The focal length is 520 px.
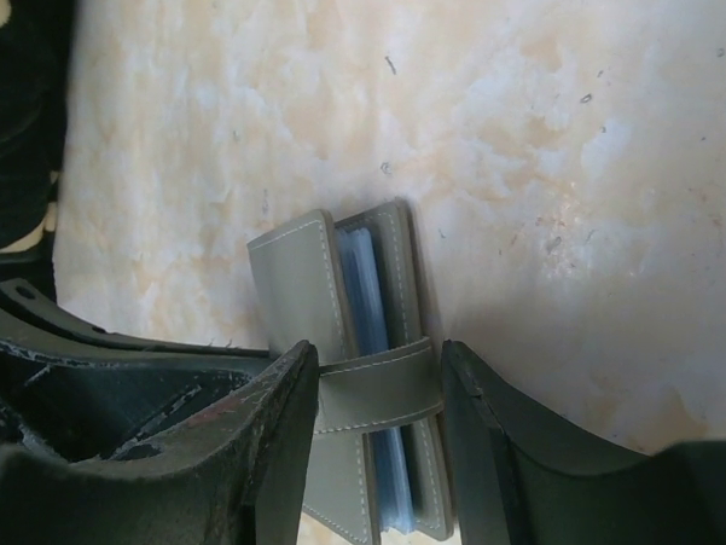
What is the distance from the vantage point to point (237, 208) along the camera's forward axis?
24.9cm

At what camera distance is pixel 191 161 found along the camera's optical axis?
0.934 feet

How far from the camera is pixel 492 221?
0.136 meters

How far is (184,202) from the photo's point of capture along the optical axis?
0.299m

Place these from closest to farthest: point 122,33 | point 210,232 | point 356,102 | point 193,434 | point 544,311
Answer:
point 193,434, point 544,311, point 356,102, point 210,232, point 122,33

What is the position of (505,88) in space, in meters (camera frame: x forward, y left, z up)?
(0.129, -0.036, 0.046)

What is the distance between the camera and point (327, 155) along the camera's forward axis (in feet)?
0.620

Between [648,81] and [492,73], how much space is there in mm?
40

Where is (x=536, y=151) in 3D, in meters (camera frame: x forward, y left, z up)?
(0.123, -0.042, 0.029)

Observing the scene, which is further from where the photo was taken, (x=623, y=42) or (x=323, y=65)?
(x=323, y=65)

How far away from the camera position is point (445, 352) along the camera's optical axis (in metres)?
0.141

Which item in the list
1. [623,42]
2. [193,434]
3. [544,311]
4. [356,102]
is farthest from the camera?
[356,102]

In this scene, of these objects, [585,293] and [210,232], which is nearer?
[585,293]

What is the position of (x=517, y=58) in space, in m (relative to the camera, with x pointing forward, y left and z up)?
(0.125, -0.038, 0.052)

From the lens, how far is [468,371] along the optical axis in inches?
4.60

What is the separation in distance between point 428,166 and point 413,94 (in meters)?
0.021

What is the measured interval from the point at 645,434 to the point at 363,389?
71mm

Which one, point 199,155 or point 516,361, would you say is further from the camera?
point 199,155

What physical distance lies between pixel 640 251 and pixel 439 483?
0.293 feet

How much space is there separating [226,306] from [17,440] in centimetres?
10.9

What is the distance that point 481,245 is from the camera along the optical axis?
139 millimetres

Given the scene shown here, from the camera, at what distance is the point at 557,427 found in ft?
0.273

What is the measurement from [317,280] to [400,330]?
0.030 meters
